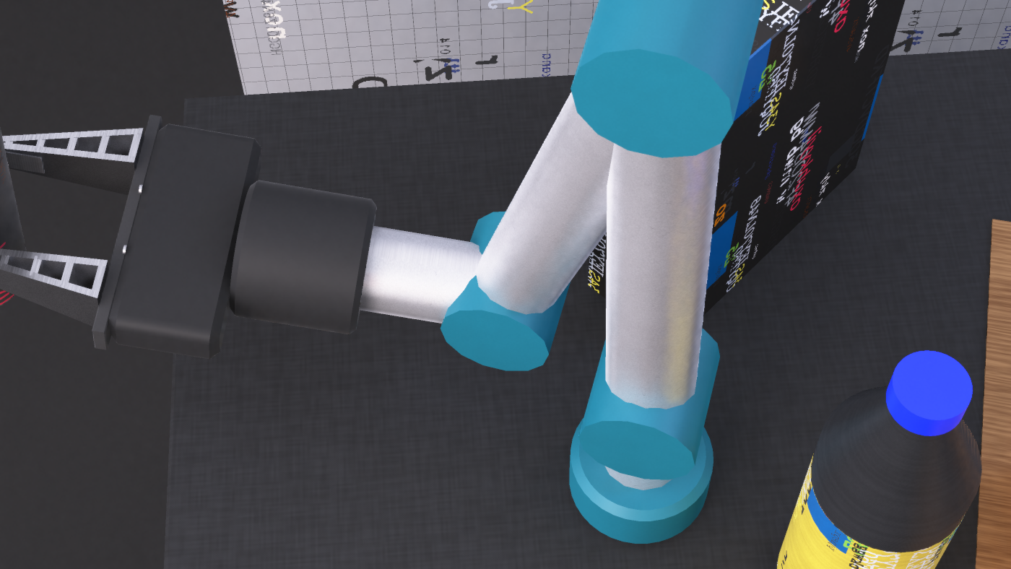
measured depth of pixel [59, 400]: 180.5 cm
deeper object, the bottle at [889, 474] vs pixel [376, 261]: pixel [376, 261]
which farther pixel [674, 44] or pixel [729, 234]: pixel [729, 234]
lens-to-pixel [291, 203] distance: 75.0 cm
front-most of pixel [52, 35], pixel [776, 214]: pixel [776, 214]
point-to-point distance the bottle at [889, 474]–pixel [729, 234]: 20.8 cm
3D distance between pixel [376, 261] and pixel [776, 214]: 22.8 cm
